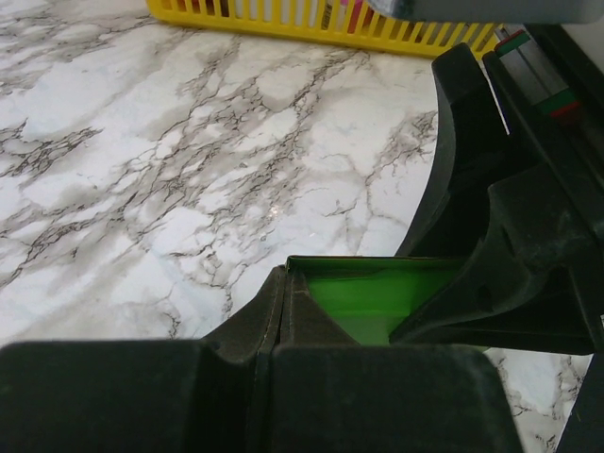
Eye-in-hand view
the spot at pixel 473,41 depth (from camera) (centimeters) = 39.8
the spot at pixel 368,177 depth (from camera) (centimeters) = 30.5
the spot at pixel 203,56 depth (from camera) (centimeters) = 36.8
